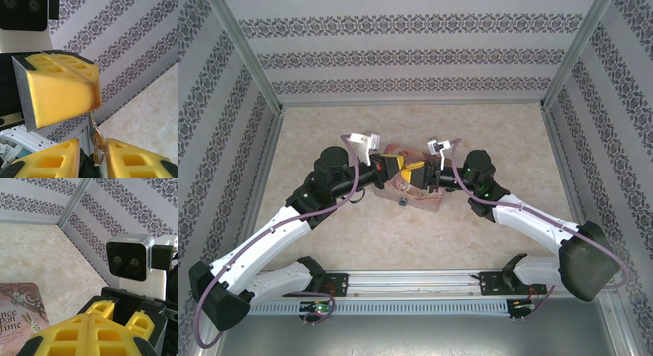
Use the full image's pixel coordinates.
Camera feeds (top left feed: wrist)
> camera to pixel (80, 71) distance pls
9.0 cm
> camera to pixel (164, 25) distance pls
64.3 cm
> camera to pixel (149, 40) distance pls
65.9 cm
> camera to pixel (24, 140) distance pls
41.9 cm
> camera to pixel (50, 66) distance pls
9.2 cm
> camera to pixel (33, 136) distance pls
43.0 cm
